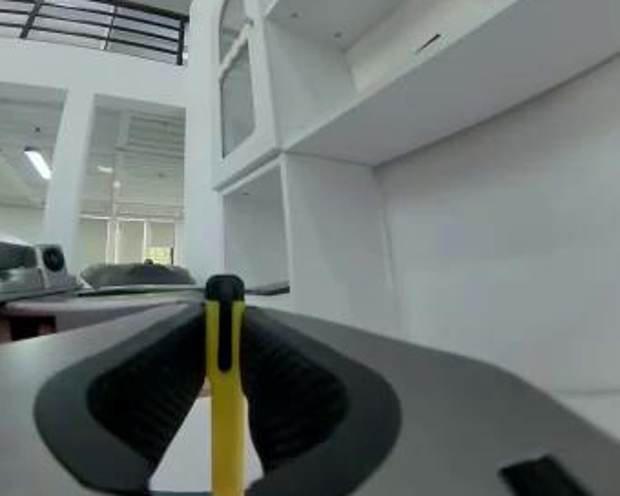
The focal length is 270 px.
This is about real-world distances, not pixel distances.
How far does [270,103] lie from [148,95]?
1.857 m

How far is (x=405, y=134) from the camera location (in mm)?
403

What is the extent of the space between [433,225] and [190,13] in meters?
2.925

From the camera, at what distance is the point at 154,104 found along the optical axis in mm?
1651

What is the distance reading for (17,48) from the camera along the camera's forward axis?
2.909 ft

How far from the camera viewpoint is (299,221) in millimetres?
427

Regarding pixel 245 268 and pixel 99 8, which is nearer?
pixel 245 268

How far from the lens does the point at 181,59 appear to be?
1.915 meters

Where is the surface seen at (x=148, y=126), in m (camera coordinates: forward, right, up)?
(2.132, -1.530, 1.113)

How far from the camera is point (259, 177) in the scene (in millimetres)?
492

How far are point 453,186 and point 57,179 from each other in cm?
197.5

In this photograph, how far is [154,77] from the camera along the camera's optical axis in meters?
1.604

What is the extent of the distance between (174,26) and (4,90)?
1.749 meters

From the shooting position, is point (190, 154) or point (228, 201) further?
point (190, 154)

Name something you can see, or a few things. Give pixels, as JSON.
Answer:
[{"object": "yellow utility knife", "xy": [225, 402]}]

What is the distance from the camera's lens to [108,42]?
1.533 m

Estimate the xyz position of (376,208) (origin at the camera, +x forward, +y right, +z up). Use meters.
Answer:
(0.548, 0.131, 0.073)
